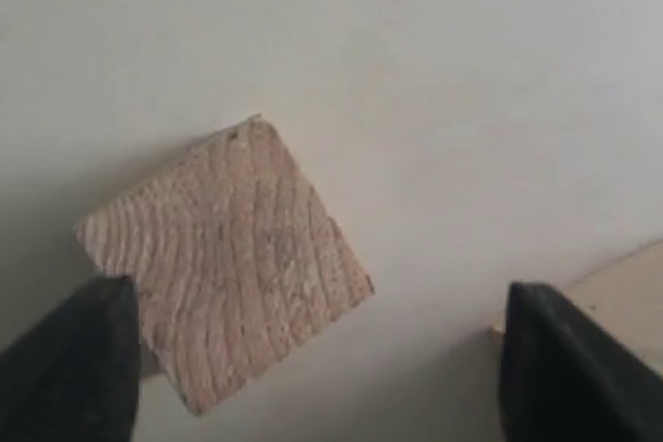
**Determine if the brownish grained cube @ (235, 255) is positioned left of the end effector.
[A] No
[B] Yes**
B

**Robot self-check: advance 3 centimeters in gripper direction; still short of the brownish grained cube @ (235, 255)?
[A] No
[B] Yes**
B

